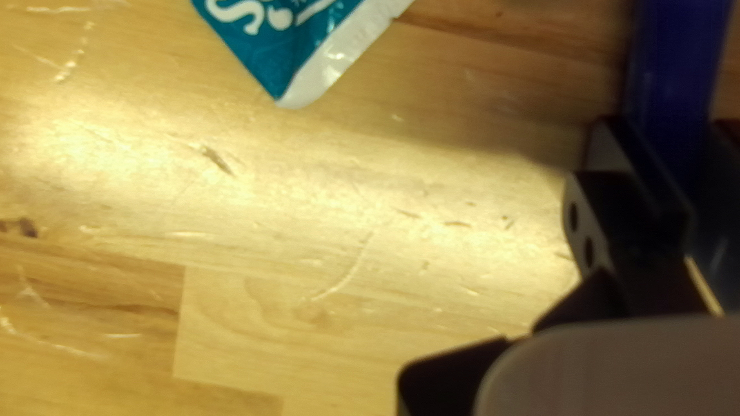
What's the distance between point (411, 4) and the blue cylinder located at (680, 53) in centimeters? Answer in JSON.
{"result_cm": 5.6}
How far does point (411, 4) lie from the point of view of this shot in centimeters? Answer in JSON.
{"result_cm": 14.7}
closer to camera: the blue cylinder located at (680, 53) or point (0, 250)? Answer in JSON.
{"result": "blue cylinder located at (680, 53)"}
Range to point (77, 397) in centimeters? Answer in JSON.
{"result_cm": 19.0}
